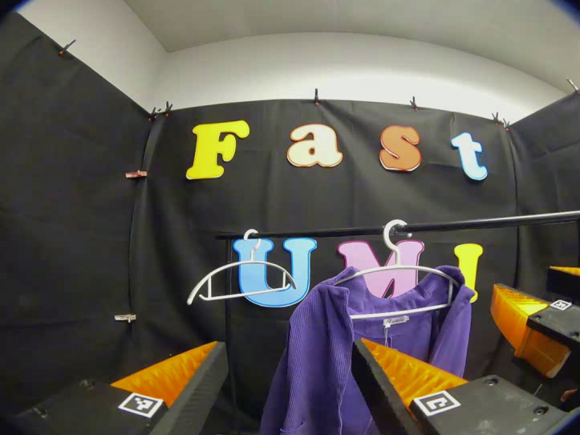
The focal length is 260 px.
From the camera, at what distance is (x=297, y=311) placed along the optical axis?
1.383 ft

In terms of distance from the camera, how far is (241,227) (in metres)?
1.052

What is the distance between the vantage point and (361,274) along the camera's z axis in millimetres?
442

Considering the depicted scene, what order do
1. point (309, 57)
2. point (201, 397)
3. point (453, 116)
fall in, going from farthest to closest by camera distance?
point (309, 57)
point (453, 116)
point (201, 397)

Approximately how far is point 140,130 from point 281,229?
0.923 metres

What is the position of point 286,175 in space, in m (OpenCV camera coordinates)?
(-0.014, -0.204, 1.081)

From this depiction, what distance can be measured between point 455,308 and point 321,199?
738 millimetres

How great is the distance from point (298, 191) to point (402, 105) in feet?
2.521

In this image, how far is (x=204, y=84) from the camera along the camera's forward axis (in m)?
1.615

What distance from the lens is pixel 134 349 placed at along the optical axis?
35.15 inches

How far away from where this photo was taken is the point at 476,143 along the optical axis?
1.030 meters

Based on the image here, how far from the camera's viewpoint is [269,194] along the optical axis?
106.9 centimetres

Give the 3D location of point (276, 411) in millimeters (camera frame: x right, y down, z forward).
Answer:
(-28, 462, 394)

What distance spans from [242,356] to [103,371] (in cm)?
64.6

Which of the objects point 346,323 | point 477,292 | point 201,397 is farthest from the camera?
point 477,292

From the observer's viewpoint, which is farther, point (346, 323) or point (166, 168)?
point (166, 168)

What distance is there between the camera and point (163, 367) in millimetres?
101

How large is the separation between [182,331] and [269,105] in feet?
4.257

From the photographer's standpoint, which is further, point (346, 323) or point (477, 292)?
point (477, 292)

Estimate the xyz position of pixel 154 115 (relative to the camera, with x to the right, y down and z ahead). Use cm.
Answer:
(-75.1, -65.3, 118.3)

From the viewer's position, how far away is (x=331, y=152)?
1.091 metres

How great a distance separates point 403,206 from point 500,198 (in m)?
0.582
